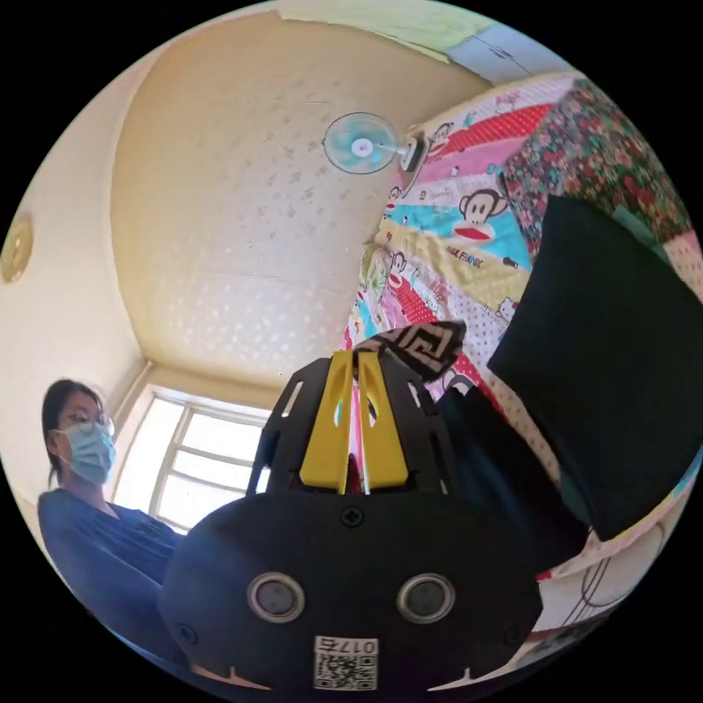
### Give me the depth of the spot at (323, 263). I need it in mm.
1171 mm

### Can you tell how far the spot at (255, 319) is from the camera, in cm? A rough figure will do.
143 cm

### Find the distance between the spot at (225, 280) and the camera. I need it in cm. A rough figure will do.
118 cm

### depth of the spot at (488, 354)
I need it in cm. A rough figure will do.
30 cm

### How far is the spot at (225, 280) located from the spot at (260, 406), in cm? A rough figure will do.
119 cm

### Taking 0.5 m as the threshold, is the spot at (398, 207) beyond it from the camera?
yep

